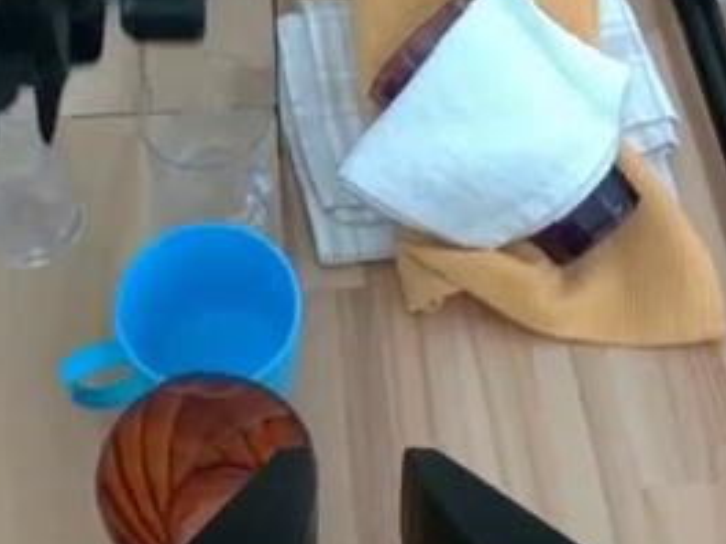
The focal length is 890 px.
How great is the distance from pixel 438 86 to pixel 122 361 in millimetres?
231

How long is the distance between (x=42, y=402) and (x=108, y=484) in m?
0.195

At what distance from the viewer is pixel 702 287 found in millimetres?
561

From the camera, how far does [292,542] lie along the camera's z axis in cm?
7.7

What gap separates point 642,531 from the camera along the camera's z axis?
514 millimetres

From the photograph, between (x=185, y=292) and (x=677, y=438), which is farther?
(x=677, y=438)

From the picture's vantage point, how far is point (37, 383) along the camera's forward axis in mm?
523

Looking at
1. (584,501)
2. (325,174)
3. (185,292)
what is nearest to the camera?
(185,292)

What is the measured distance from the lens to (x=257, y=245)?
1.413 ft

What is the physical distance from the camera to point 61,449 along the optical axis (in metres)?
0.507

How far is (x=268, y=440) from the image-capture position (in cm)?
36.2

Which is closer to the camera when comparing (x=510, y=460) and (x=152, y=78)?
(x=510, y=460)

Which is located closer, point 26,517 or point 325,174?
point 26,517

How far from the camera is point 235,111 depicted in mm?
620

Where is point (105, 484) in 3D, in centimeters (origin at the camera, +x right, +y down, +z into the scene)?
(-10.4, 8.6, 34.6)

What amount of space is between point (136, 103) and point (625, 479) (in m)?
0.403

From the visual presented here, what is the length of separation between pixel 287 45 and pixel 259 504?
56.1 cm

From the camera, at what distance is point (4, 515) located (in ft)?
1.599

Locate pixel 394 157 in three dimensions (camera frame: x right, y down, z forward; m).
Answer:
(0.016, -0.062, 0.499)

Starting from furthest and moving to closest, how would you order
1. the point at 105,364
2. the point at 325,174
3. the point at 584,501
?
1. the point at 325,174
2. the point at 584,501
3. the point at 105,364

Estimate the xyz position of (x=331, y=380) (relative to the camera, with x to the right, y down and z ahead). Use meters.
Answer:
(-0.021, 0.067, 0.539)

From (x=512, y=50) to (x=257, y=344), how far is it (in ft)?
0.726

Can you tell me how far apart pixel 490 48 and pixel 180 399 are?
278mm
